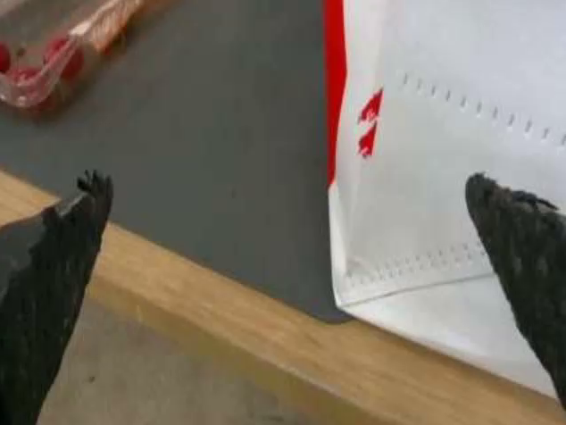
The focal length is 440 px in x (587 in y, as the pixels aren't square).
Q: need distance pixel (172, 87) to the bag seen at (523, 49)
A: 24.1 cm.
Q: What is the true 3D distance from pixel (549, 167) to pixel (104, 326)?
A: 108.5 cm.
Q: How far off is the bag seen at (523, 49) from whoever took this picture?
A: 13.3 cm.
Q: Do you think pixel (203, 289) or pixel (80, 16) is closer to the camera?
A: Pixel (203, 289).
